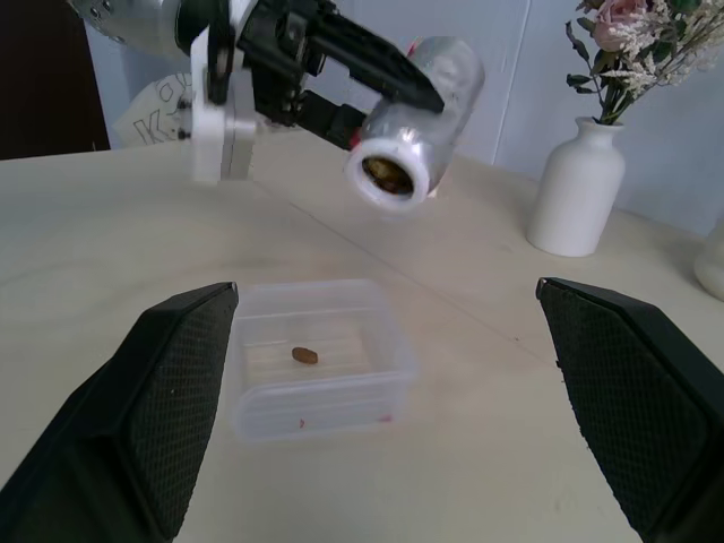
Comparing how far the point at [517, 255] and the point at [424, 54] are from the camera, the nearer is the point at [424, 54].
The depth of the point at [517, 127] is 71 cm.
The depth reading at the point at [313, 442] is 25 cm.
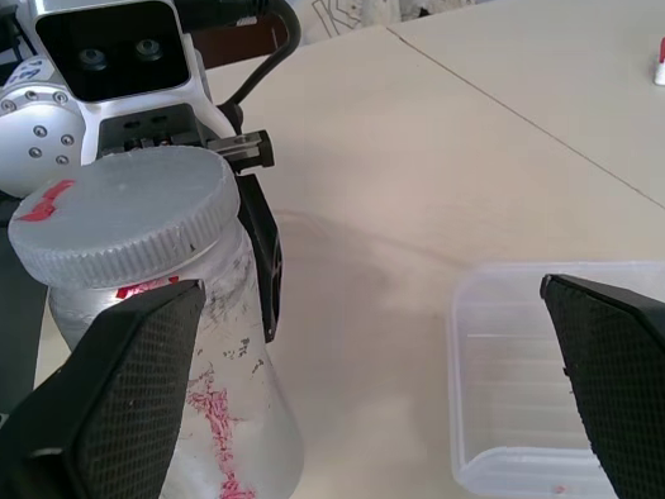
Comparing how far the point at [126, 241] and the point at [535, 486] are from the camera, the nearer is the point at [126, 241].
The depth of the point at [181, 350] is 9 cm.
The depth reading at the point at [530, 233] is 33 cm.
